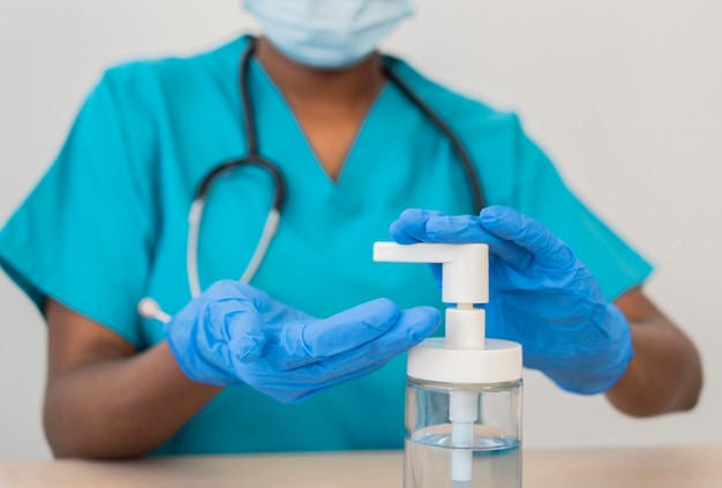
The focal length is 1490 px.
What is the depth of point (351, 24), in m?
1.496
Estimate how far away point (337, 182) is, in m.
1.525
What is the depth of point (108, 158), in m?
1.470
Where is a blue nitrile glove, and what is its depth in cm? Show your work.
Location: (287, 340)
Opposite edges: (167, 340), (440, 322)
Size in the image = sqrt((440 - 167)^2 + (340 - 322)^2) = 274 px
True size ≈ 20.0 cm
Distance = focal length * true size / size in the image = 1490 * 20.0 / 274 = 108.8 cm
